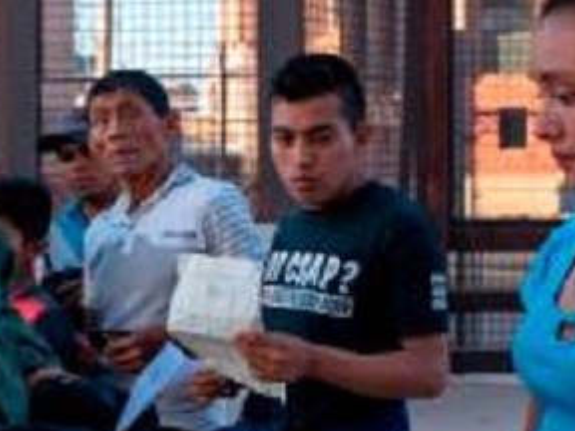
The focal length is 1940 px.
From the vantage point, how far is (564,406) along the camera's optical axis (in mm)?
2459

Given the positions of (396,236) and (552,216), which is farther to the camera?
(552,216)

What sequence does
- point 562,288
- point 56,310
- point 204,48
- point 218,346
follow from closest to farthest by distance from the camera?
1. point 562,288
2. point 218,346
3. point 56,310
4. point 204,48

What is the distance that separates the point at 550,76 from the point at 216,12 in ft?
24.5

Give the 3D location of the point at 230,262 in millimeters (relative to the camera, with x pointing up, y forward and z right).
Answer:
(-96, 3951, -116)

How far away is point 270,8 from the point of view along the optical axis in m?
9.87

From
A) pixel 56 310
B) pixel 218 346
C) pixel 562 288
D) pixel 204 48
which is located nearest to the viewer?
pixel 562 288

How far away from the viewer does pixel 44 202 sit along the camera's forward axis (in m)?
5.30

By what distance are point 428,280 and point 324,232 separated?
0.25m

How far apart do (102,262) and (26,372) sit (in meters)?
2.35

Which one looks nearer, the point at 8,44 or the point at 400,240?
the point at 400,240

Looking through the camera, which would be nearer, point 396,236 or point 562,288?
point 562,288

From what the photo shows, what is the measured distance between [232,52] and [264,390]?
6.08 metres

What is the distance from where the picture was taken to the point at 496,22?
1033 centimetres

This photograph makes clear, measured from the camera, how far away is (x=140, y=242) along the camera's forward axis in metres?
5.04

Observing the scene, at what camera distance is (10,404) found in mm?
2389

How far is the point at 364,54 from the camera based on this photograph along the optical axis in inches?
401

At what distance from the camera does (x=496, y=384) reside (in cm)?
1061

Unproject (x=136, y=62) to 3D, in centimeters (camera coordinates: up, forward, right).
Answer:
(79, 1000, -78)

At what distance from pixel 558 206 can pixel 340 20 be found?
1485mm

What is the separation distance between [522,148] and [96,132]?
17.5ft

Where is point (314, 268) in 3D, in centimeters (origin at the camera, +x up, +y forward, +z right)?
(-11, 404, 6)

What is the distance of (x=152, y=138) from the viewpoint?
204 inches
